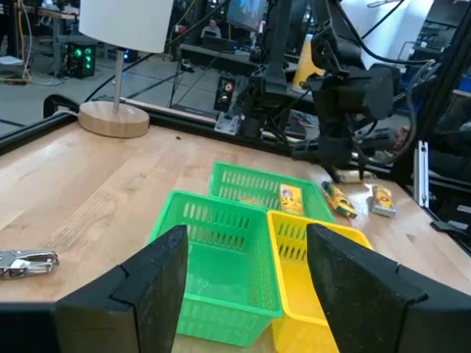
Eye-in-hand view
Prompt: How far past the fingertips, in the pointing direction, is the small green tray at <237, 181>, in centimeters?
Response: 35.0 centimeters

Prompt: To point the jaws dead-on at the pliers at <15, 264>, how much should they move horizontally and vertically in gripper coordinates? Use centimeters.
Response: left 18.3 centimeters and down 10.5 centimeters

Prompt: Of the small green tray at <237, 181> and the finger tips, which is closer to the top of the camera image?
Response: the small green tray at <237, 181>

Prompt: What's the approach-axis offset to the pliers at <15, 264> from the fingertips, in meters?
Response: 0.133 meters

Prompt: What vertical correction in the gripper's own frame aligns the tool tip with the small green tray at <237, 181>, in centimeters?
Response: down 10.8 centimeters

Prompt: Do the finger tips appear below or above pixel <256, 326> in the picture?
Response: above

